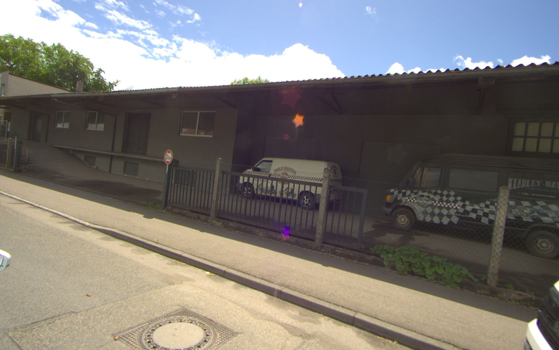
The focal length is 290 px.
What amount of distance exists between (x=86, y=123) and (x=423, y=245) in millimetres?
23363

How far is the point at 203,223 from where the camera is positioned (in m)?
7.50

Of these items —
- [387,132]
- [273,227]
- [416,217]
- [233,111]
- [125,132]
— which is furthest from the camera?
[125,132]

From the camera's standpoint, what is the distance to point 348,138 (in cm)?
1250

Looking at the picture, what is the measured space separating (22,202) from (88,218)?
308cm

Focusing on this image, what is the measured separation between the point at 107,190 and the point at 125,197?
1870mm

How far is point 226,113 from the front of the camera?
14170mm

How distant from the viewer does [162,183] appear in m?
16.2

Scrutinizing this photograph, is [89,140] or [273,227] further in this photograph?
[89,140]

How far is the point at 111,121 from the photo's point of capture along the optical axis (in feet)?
63.5

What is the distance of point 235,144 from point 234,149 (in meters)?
0.22

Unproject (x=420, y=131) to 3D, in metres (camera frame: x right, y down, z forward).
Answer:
(5.38, -1.91, 11.06)

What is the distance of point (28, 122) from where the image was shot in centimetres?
2642

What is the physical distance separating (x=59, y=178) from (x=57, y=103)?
610 cm

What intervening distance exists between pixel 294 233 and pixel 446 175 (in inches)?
198

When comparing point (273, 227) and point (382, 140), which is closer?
point (273, 227)

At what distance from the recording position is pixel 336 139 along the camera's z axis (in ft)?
41.9

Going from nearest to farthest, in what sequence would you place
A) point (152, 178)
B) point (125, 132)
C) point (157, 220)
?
point (157, 220), point (152, 178), point (125, 132)

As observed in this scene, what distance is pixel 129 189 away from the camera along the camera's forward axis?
1245 centimetres

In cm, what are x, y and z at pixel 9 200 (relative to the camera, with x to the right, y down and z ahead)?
(-787, 49, 832)

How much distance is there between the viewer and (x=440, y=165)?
8.52 meters

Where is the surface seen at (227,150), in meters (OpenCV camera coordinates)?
(-2.60, -1.53, 13.99)

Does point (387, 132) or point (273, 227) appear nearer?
point (273, 227)
